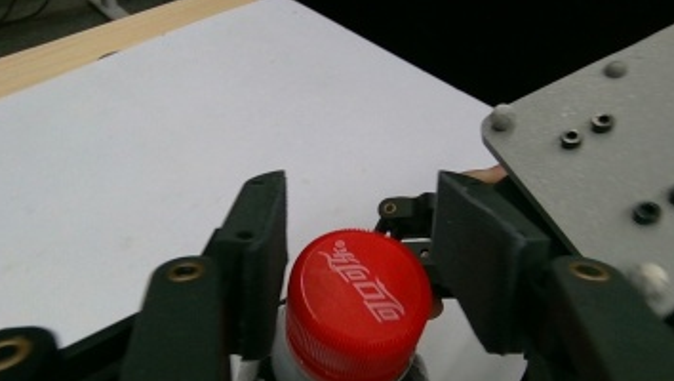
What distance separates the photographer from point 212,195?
0.351m

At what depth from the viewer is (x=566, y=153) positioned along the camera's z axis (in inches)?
3.57

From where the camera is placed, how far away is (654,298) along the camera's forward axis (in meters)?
0.073

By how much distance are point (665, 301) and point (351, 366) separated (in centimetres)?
5.9

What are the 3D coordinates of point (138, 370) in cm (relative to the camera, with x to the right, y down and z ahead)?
(-2.5, 2.3, 5.2)

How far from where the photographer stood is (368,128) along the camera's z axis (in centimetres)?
43.7

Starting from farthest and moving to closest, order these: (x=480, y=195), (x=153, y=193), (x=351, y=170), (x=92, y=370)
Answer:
(x=351, y=170) → (x=153, y=193) → (x=480, y=195) → (x=92, y=370)

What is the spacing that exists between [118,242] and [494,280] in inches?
12.01

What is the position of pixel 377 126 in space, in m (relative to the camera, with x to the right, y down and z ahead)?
(0.043, -0.068, 0.442)

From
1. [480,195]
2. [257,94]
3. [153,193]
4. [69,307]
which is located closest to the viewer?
[480,195]

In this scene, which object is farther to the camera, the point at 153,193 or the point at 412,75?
the point at 412,75

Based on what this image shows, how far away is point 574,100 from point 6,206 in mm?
386

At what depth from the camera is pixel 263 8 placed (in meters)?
0.572

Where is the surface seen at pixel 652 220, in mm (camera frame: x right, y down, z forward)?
(60, 6, 78)

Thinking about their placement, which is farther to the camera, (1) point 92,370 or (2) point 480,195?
(2) point 480,195

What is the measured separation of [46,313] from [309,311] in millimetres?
269

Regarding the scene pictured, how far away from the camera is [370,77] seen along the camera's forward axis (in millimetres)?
500

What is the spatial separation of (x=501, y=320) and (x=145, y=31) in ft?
1.893

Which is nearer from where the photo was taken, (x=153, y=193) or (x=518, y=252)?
(x=518, y=252)

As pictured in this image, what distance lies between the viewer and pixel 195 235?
0.324m

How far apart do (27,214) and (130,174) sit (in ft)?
0.263

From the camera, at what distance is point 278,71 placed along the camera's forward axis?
481 millimetres

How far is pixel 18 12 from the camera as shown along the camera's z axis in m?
1.525
